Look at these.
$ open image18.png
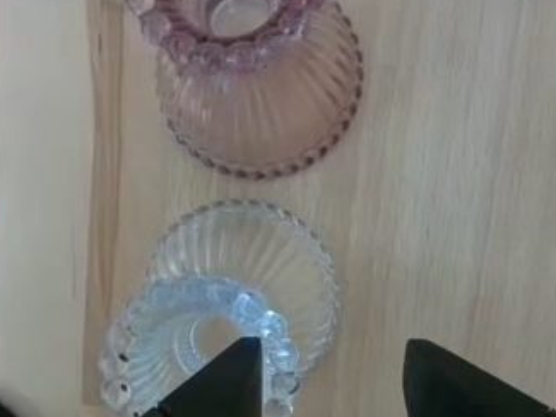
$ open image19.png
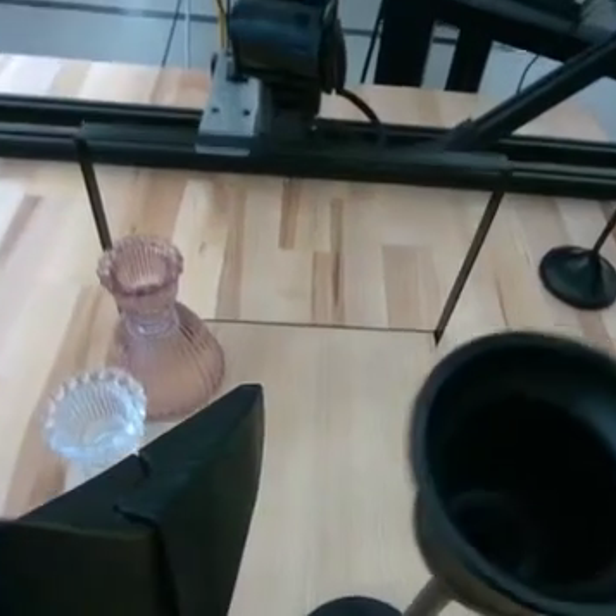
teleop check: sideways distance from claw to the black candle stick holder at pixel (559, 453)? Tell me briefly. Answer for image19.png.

It's 0.024 m right.

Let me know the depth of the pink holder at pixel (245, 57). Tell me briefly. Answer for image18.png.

It's 0.104 m away.

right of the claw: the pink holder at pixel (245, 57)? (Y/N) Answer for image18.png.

N

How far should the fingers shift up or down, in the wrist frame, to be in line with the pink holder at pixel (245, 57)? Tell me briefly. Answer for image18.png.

A correction of 0.056 m up.

